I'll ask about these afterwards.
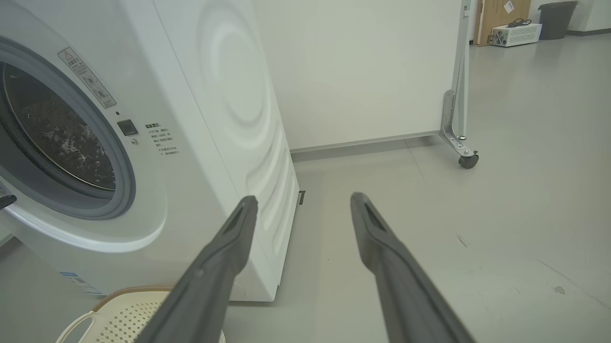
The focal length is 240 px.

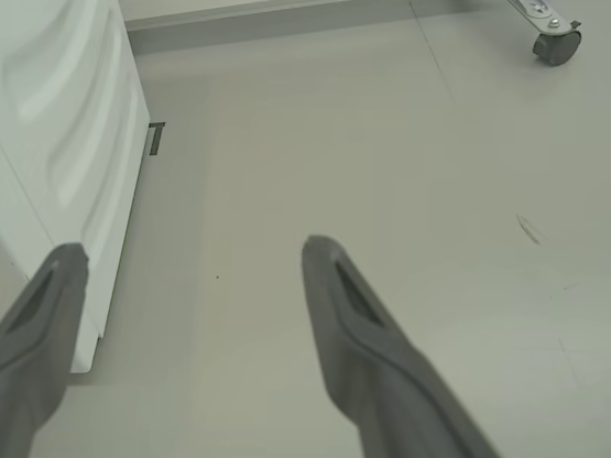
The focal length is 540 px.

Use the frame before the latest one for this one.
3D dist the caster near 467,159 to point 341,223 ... 0.494 meters.
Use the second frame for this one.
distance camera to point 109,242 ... 0.573 meters.
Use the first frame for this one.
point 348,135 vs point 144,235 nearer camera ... Point 144,235.
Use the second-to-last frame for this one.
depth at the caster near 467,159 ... 0.797 meters.
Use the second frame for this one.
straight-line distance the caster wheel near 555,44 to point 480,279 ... 0.425 meters.
